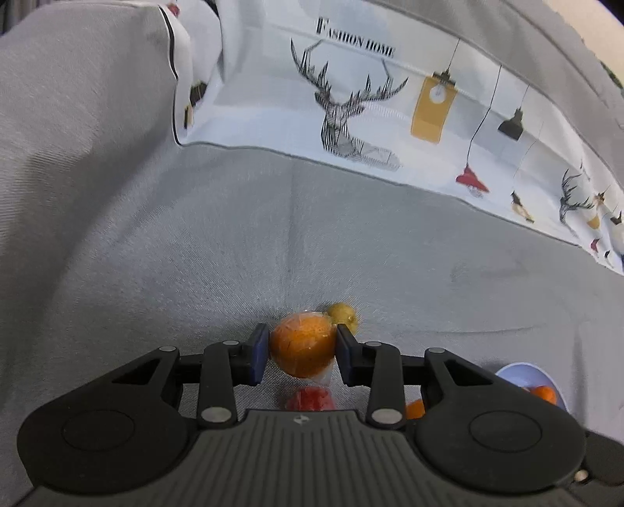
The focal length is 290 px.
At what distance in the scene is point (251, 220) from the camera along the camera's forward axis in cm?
25.7

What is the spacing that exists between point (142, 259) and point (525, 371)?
365mm

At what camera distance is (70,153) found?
0.11 metres

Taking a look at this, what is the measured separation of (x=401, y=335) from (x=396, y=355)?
0.15m

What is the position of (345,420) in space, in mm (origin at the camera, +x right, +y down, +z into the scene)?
(9, 37, 60)

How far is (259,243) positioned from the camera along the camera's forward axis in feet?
0.80

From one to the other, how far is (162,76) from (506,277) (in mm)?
459

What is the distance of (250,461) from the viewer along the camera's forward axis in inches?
1.82

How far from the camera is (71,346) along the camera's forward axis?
143 mm

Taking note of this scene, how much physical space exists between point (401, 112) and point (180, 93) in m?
0.33

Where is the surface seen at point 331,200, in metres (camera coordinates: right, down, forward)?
(0.028, -0.065, 0.304)

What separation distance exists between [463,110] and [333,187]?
12.07 inches

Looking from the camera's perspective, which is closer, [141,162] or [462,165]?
[141,162]

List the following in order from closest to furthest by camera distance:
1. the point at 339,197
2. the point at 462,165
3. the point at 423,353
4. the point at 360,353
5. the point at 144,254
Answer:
1. the point at 360,353
2. the point at 144,254
3. the point at 423,353
4. the point at 339,197
5. the point at 462,165

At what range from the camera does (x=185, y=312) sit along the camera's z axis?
0.19m

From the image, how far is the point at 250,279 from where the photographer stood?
0.22 meters

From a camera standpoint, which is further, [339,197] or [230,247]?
[339,197]

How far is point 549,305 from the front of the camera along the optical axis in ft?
1.05

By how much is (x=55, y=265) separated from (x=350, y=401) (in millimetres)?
218

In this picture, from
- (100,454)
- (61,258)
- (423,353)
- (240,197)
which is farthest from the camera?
(240,197)

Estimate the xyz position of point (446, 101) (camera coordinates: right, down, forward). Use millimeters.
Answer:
(236, -266, 391)

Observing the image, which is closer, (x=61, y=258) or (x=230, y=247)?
(x=61, y=258)

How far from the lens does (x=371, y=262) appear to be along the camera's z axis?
0.27 metres
